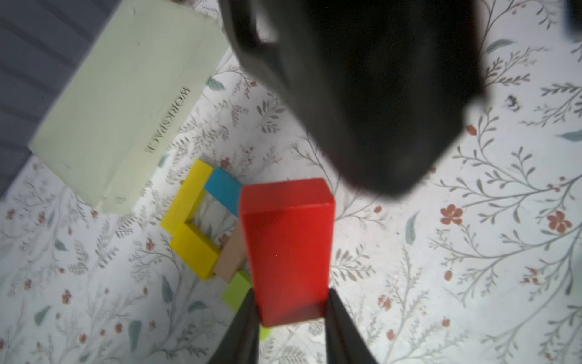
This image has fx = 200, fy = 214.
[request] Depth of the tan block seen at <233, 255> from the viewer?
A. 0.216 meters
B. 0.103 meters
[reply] A. 0.216 meters
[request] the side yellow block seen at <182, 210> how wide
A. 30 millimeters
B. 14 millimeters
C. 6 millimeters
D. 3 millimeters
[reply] A. 30 millimeters
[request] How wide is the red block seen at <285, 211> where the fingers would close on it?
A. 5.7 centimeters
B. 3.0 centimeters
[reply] B. 3.0 centimeters
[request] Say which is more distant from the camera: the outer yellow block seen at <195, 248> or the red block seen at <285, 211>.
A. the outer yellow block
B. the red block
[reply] A. the outer yellow block
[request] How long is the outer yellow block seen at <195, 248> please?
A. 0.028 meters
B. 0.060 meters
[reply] B. 0.060 meters
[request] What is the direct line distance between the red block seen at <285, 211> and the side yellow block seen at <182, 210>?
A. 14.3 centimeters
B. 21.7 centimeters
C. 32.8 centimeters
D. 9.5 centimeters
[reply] B. 21.7 centimeters
